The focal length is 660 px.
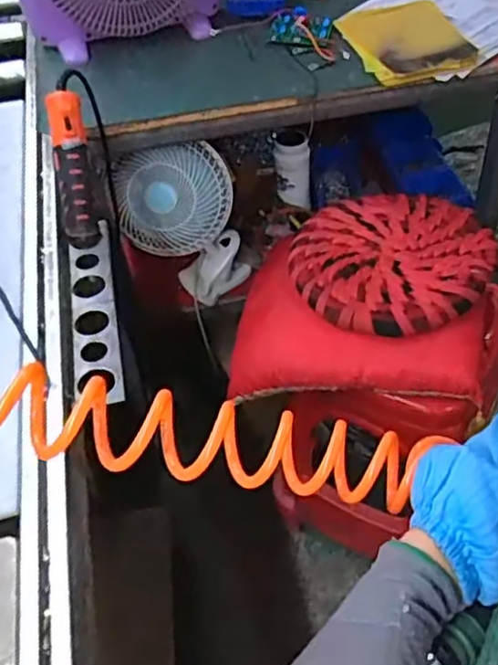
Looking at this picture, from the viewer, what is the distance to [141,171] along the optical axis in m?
1.068

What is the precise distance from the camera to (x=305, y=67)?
3.307 feet

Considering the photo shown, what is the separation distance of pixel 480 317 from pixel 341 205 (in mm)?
296

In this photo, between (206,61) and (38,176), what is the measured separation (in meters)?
0.314

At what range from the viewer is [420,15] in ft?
3.403

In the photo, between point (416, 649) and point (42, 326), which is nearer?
point (416, 649)

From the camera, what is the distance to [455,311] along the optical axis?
34.67 inches

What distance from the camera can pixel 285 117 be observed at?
999mm

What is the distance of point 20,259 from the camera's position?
850mm

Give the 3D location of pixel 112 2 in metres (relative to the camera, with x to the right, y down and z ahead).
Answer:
(-0.201, -0.494, 0.991)

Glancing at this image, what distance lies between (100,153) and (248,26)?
1.059 feet

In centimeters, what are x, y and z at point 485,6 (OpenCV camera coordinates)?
(41.6, -57.4, 108.3)

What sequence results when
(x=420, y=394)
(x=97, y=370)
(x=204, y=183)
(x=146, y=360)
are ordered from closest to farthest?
(x=97, y=370), (x=420, y=394), (x=204, y=183), (x=146, y=360)

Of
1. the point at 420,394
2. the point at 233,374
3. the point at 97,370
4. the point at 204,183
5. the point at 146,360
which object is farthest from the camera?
the point at 146,360

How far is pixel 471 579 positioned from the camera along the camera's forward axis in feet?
1.274

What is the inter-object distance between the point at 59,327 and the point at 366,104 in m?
0.568

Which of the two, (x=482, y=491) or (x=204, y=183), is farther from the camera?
(x=204, y=183)

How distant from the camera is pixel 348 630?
36.4 cm

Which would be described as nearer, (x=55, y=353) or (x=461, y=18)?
(x=55, y=353)

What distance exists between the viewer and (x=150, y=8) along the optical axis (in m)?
1.016

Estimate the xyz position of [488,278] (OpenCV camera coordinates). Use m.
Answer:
(0.350, -0.079, 0.922)

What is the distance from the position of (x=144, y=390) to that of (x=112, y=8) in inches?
28.63

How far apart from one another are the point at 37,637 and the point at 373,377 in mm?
499
